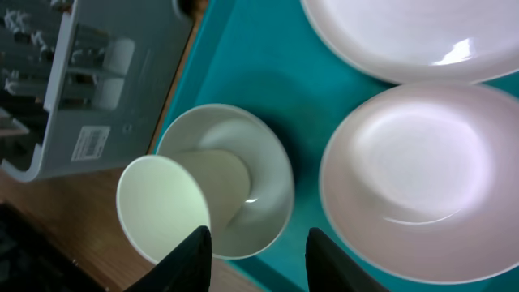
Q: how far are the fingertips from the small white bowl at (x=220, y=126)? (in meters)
0.151

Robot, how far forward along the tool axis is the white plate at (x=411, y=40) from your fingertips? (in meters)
0.123

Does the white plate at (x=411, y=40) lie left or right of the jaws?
right

